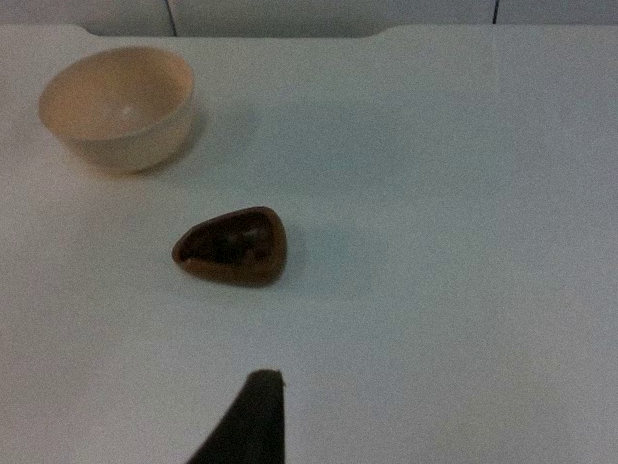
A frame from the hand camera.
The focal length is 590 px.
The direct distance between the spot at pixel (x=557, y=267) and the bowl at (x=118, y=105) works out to 17.8 inches.
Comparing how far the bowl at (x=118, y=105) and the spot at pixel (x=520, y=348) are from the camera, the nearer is the spot at pixel (x=520, y=348).
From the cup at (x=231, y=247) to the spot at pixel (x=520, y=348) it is 9.4 inches.
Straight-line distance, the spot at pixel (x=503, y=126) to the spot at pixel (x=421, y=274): 8.0 inches.
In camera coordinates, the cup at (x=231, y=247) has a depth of 19.6 inches.
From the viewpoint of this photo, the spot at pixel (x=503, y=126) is 23.3 inches away.
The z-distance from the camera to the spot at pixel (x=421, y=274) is 18.9 inches.
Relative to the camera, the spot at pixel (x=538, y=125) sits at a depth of 23.2 inches.
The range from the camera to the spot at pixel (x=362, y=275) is 19.1 inches.
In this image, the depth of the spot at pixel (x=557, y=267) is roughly 18.7 inches.
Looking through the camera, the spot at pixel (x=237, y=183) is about 22.4 inches away.
